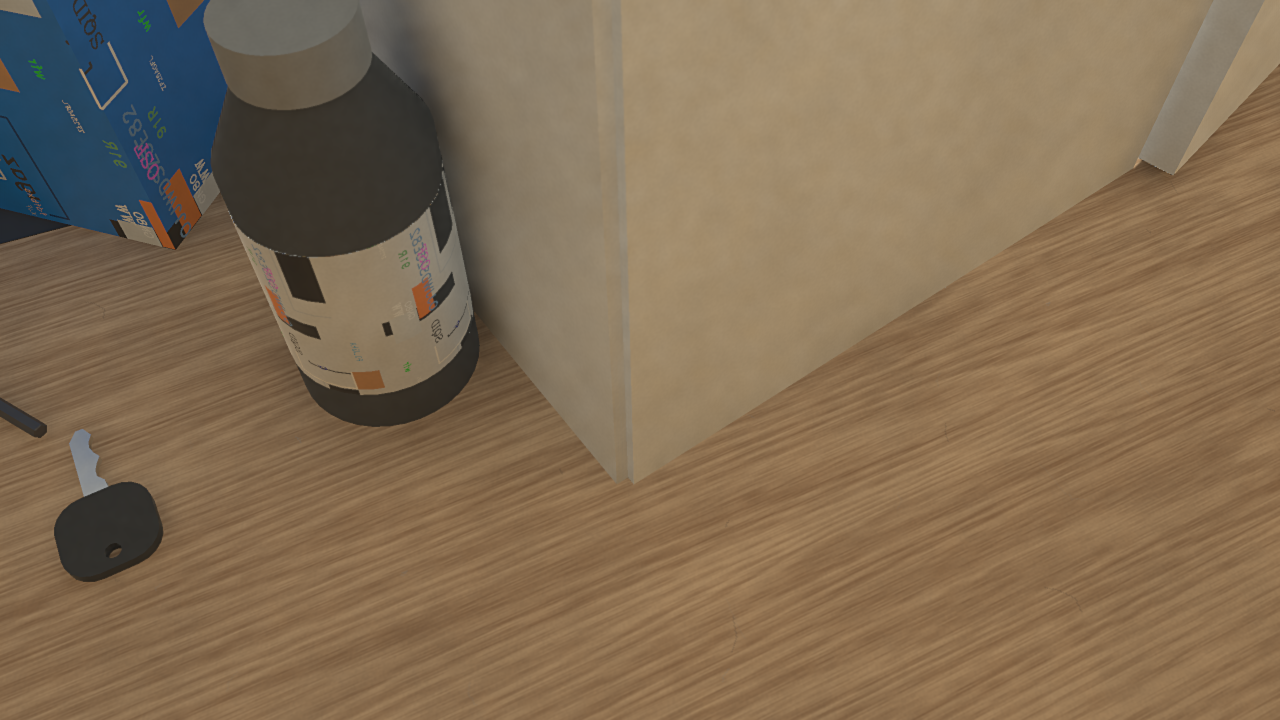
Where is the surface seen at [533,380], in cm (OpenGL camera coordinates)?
(-2.9, -0.6, -29.4)

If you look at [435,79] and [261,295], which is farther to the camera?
[261,295]

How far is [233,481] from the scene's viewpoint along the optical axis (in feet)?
0.91

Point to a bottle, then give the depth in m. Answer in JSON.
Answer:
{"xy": [342, 209], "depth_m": 0.226}

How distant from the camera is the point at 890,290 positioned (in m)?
0.29

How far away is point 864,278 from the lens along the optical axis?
0.912 feet

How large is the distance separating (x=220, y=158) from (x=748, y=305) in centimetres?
12.0

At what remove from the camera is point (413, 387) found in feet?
0.91

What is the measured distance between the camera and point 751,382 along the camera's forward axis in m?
0.28

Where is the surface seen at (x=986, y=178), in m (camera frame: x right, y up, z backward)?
(0.091, 0.048, -0.283)

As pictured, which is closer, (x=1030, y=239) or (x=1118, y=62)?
(x=1118, y=62)

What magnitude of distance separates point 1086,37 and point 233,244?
245mm

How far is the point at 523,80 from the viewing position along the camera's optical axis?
199mm

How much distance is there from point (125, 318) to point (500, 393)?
114mm

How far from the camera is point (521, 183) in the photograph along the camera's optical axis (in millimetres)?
226

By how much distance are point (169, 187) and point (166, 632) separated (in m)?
0.13

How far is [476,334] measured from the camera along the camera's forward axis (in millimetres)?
298

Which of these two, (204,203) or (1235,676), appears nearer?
(1235,676)
